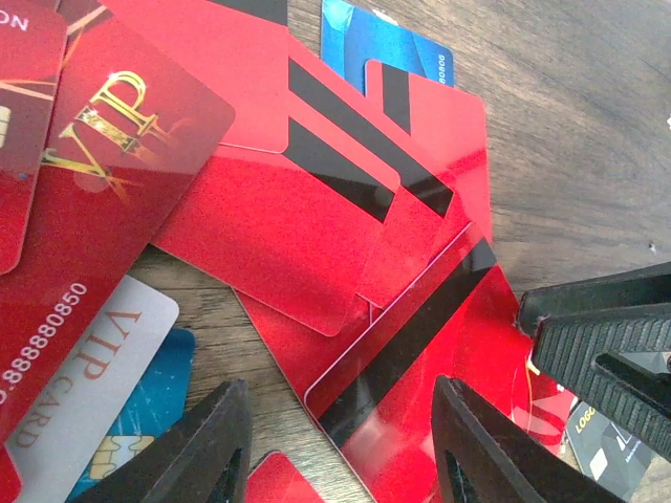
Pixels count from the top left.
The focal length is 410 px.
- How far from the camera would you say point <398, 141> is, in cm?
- Approximately 13.0 centimetres
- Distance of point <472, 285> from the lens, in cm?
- Approximately 14.1 centimetres
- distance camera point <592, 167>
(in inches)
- Approximately 7.5 inches
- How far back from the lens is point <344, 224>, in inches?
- Approximately 4.5 inches
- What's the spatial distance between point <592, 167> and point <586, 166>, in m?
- Approximately 0.005 metres
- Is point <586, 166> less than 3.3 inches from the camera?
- No
